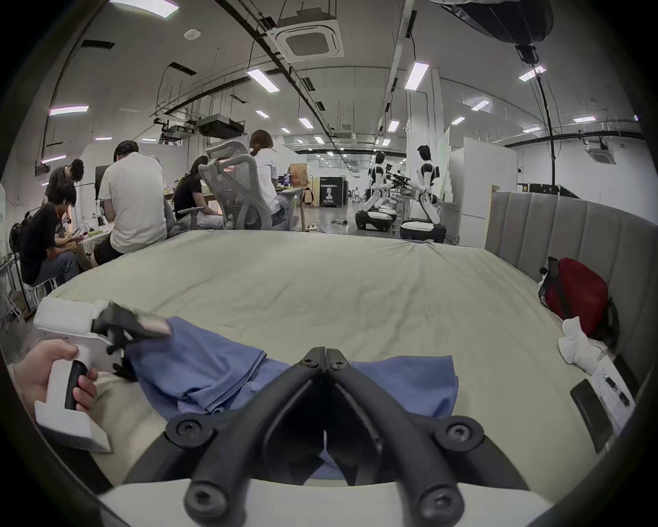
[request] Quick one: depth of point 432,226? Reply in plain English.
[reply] The camera's distance to point 432,226 comes out to 2.53 metres.
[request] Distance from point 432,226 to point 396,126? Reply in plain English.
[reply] The distance of point 396,126 from point 432,226 is about 5.12 metres.
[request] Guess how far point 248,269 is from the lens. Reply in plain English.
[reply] The z-distance from the camera to point 248,269 is 0.56 metres.
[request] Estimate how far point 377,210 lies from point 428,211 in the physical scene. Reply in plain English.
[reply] Point 428,211 and point 377,210 are 1.23 metres apart.
